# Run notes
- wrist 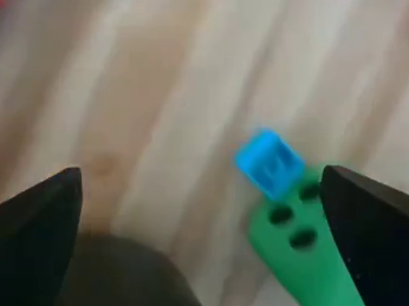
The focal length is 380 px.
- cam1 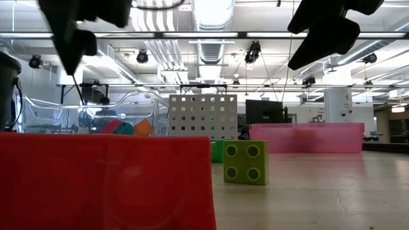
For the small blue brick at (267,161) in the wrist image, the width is 41 mm.
